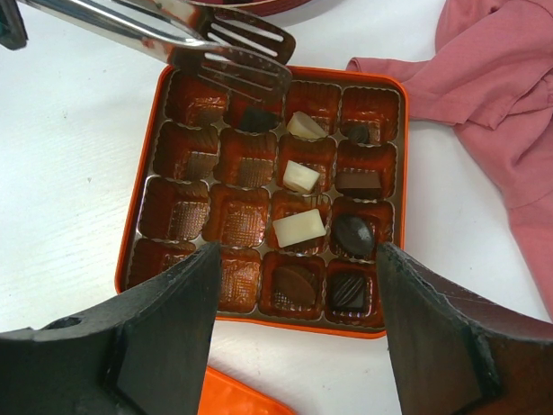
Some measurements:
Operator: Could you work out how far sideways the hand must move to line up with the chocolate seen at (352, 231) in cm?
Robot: 3.9 centimeters to the right
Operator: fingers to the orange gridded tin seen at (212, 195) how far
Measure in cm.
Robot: 14.8 centimeters
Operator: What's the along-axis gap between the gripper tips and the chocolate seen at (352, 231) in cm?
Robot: 8.4 centimeters
